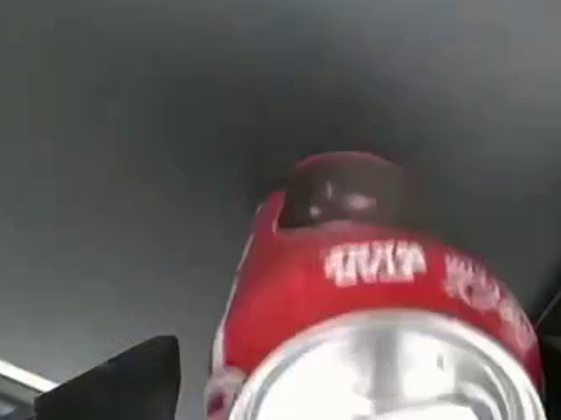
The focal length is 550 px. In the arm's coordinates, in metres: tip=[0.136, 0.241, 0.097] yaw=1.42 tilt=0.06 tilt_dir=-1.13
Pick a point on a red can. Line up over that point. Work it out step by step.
Red can: pixel (380, 402)
Spot straight below the gripper: (355, 360)
Gap right in the image ≈ 0.003 m
Gap up in the image ≈ 0.009 m (measured parallel to the ground, though from here the point appears below the landing spot)
Image right, in the arm's axes = (cos(yaw), sin(yaw)) = (cos(1.42), sin(1.42)) = (0.150, 0.989)
Image up, in the arm's axes = (-sin(yaw), cos(yaw)) = (-0.989, 0.150)
Move = gap right × image right + gap up × image up = 0.003 × (0.150, 0.989) + 0.009 × (-0.989, 0.150) = (-0.008, 0.004) m
New position = tip + move = (0.136, 0.241) + (-0.008, 0.004) = (0.128, 0.245) m
Length of the move = √((-0.008)² + 0.004²) = 0.009 m
Lined up before the move (within 0.02 m)? 0.009 < 0.02, so yes
